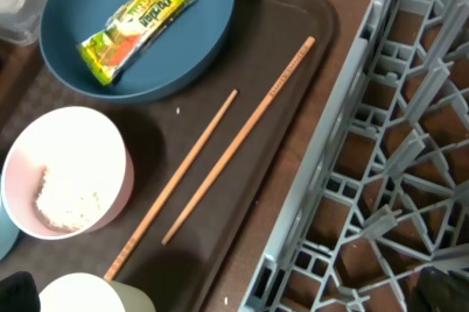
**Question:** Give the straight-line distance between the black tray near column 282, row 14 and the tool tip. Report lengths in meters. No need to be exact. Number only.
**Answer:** 0.35

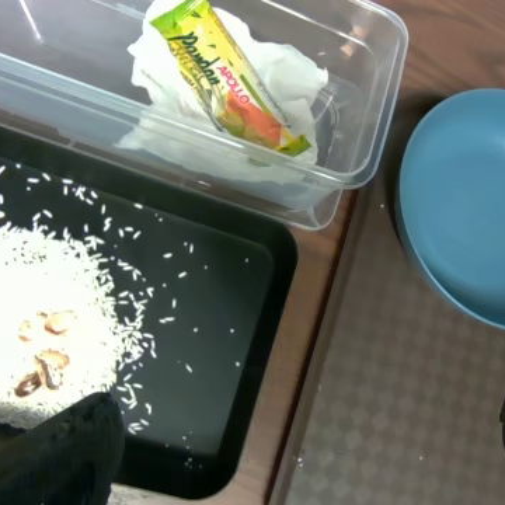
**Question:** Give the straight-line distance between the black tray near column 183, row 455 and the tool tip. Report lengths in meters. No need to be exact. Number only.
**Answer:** 0.26

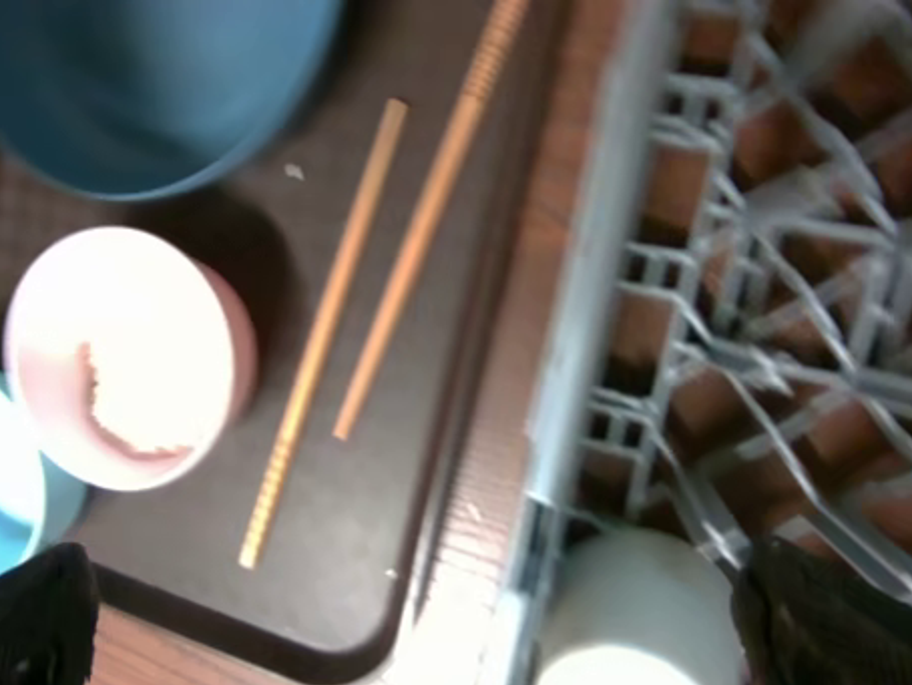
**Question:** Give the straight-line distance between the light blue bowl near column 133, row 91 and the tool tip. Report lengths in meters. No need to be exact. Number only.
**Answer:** 0.32

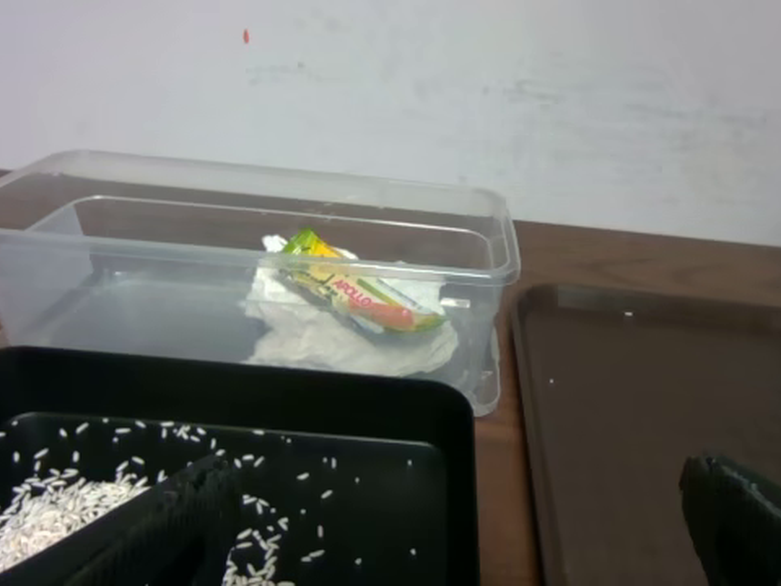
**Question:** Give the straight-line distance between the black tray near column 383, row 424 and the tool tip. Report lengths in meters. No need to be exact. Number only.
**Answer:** 0.23

